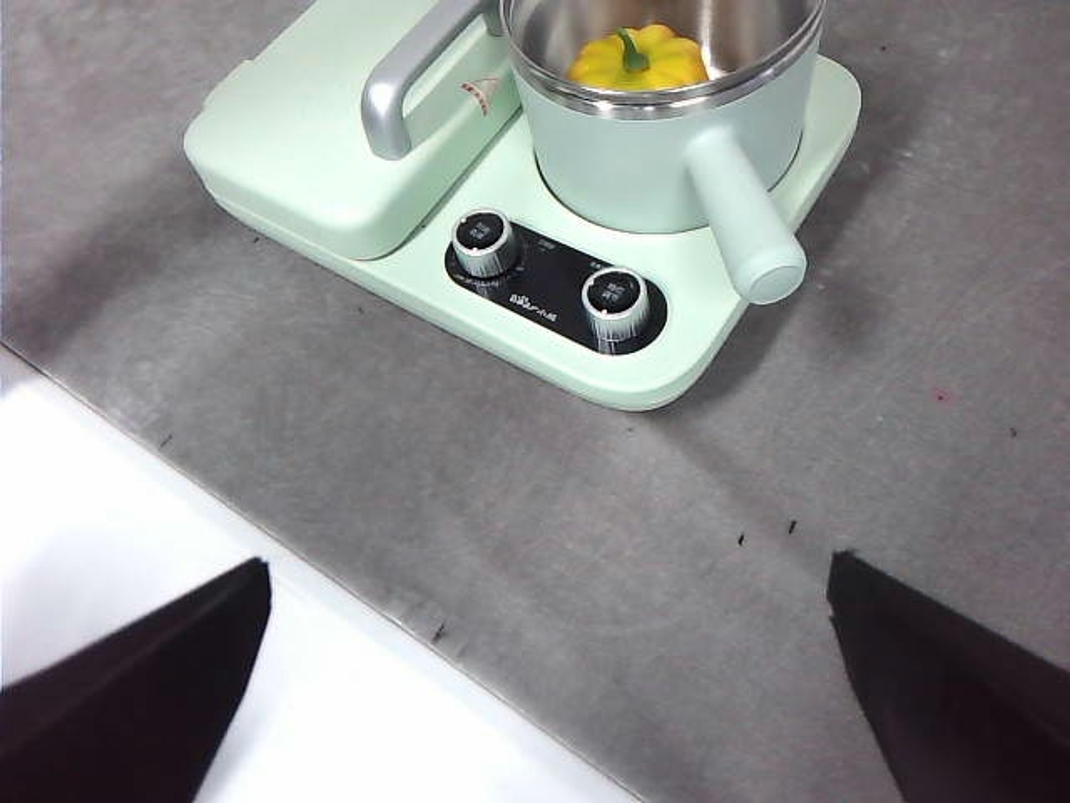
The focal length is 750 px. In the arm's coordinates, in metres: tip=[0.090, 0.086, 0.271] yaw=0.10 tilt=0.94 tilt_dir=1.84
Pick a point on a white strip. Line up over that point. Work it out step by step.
White strip: at (201, 554)
Spot straight below the gripper: (672, 761)
Offset right in the picture ≈ -0.253 m
Offset up in the picture ≈ 0.108 m
Picture right, in the arm's axes = (cos(yaw), sin(yaw)) = (cos(0.10), sin(0.10)) = (0.995, 0.100)
Picture up, in the arm's axes = (-sin(yaw), cos(yaw)) = (-0.100, 0.995)
Move = offset right × picture right + offset up × picture up = -0.253 × (0.995, 0.100) + 0.108 × (-0.100, 0.995) = (-0.263, 0.082) m
New position = tip + move = (0.090, 0.086) + (-0.263, 0.082) = (-0.173, 0.168) m
Length of the move = √((-0.263)² + 0.082²) = 0.275 m
Lined up already (within 0.02 m)? 0.275 ≥ 0.02, so no
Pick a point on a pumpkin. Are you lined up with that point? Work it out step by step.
Pumpkin: at (639, 59)
Spot straight below the gripper: (672, 761)
Offset right in the picture ≈ 0.016 m, after correcting for the viewing angle (in raw pixels, the point is left of the landing spot)
Offset up in the picture ≈ 0.321 m
Picture right, in the arm's axes = (cos(yaw), sin(yaw)) = (cos(0.10), sin(0.10)) = (0.995, 0.100)
Picture up, in the arm's axes = (-sin(yaw), cos(yaw)) = (-0.100, 0.995)
Move = offset right × picture right + offset up × picture up = 0.016 × (0.995, 0.100) + 0.321 × (-0.100, 0.995) = (-0.016, 0.321) m
New position = tip + move = (0.090, 0.086) + (-0.016, 0.321) = (0.074, 0.407) m
Length of the move = √((-0.016)² + 0.321²) = 0.321 m
Lined up (within 0.02 m)? 0.321 ≥ 0.02, so no
